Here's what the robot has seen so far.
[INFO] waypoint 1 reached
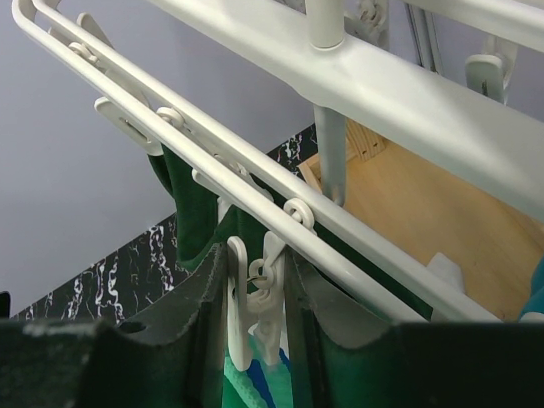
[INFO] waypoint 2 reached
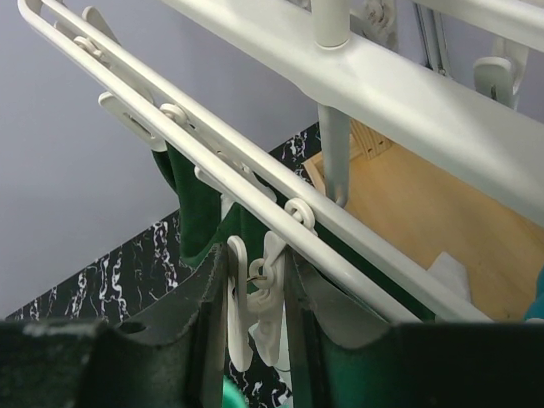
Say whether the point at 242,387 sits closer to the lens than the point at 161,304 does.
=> No
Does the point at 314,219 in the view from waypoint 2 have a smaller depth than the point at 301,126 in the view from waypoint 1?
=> Yes
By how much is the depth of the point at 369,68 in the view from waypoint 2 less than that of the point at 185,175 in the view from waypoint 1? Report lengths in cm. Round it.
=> 9cm
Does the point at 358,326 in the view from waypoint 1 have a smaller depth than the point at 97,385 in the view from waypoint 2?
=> No
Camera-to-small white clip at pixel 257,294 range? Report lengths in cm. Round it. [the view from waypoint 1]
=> 14cm
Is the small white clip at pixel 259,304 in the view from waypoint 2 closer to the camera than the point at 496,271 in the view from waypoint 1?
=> Yes
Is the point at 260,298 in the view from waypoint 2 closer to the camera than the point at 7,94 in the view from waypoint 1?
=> Yes
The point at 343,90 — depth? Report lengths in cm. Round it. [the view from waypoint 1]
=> 13cm
